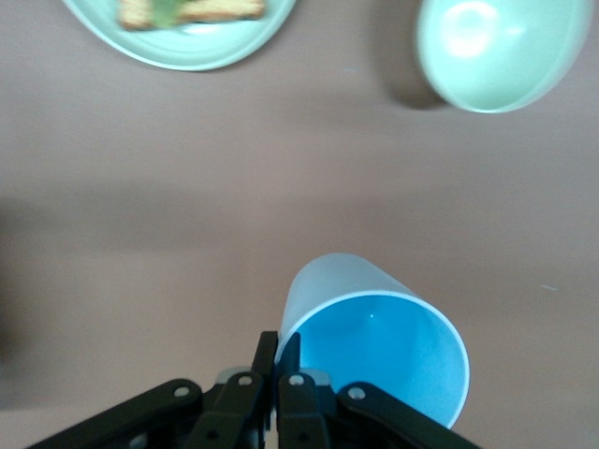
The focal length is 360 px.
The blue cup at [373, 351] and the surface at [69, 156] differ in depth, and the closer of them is the blue cup at [373, 351].
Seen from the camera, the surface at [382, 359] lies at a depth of 19.2 centimeters.
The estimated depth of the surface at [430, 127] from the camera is 36.8 centimeters.
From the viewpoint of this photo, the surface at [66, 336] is 40.9 centimeters away.
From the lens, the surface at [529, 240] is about 43.5 centimeters away.
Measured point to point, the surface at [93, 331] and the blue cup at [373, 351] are 35.2 centimeters apart.
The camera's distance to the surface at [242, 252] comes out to 39.5 centimeters.
